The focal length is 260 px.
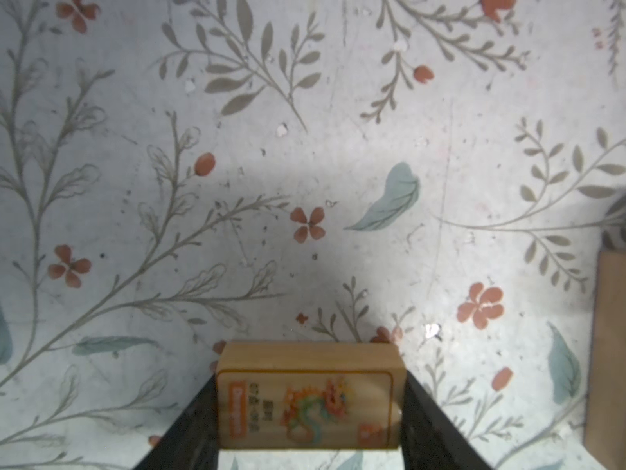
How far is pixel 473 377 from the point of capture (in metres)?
0.10

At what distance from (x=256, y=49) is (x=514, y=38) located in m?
0.08

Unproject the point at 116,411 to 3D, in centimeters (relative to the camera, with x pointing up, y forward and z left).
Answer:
(-6.2, 9.8, 7.4)

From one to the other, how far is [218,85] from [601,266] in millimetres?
144

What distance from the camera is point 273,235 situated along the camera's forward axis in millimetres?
90

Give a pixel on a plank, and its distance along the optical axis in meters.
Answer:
(307, 410), 0.081 meters

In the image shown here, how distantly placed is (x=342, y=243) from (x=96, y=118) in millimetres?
88

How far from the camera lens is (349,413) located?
0.268ft

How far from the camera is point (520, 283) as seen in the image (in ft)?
0.31

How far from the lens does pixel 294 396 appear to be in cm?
8.0

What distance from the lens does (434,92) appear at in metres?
0.09

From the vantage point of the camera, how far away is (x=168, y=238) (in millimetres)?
89

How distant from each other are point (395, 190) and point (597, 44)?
0.08 metres

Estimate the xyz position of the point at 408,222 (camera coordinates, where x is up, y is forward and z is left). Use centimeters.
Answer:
(0.4, 9.1, -3.3)

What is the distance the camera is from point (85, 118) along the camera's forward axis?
0.274 feet
